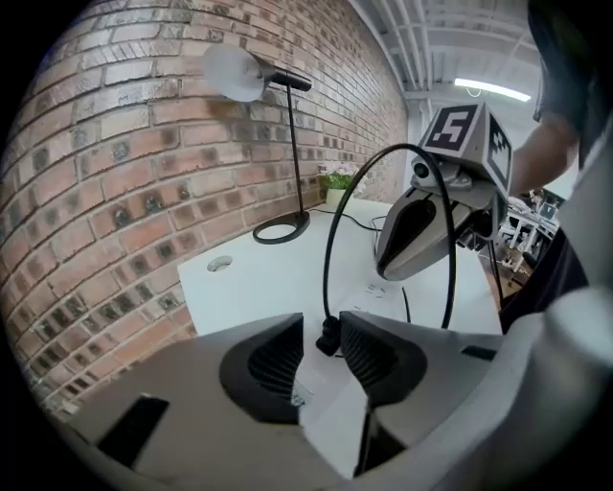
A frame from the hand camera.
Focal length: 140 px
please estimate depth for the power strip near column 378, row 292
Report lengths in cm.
20.8 cm.
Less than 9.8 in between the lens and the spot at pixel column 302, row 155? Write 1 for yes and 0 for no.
0
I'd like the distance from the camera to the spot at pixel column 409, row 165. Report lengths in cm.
279.9 cm.
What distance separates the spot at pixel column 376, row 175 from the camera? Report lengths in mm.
1235 mm.
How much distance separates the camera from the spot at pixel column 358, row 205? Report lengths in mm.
628 mm.
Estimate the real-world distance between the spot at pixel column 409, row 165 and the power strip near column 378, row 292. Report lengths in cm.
374.7 cm.
